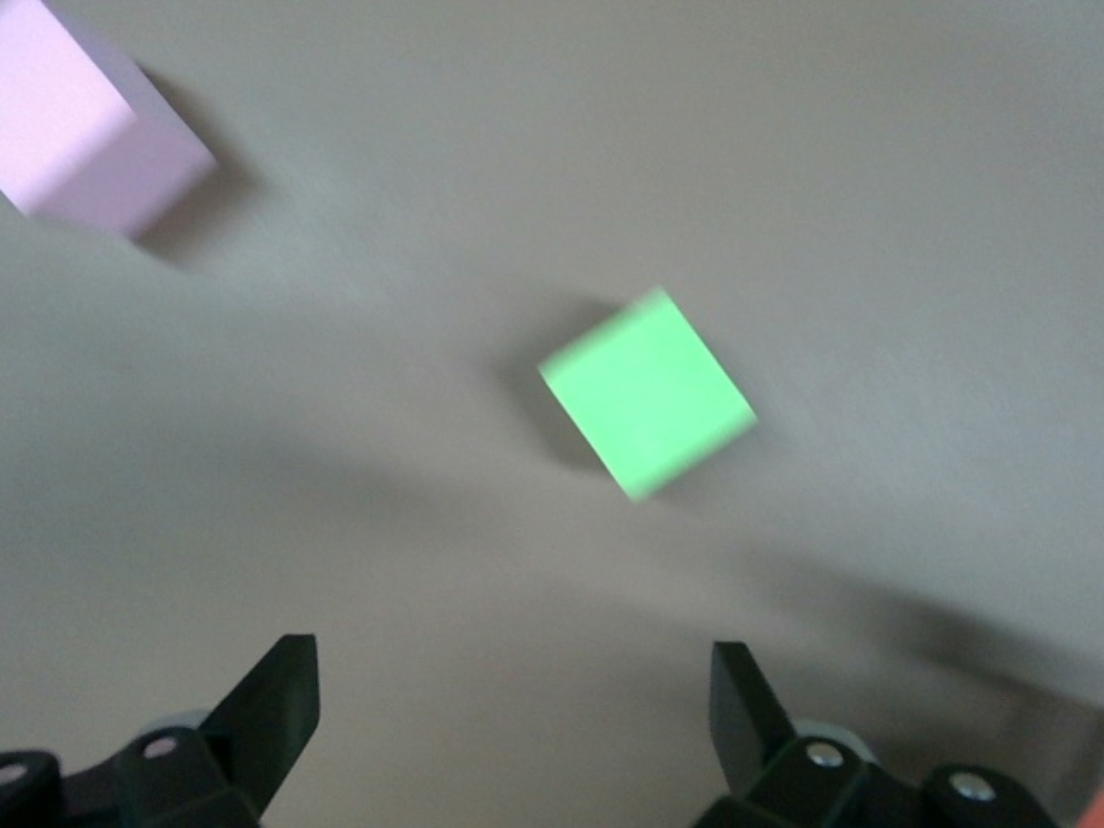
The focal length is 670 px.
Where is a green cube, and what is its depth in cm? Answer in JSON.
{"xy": [642, 387], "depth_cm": 26.2}
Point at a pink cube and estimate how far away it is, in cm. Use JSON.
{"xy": [97, 154], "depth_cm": 26.0}
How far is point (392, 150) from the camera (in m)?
0.31
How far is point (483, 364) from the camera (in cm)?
32.2
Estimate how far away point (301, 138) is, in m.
0.31
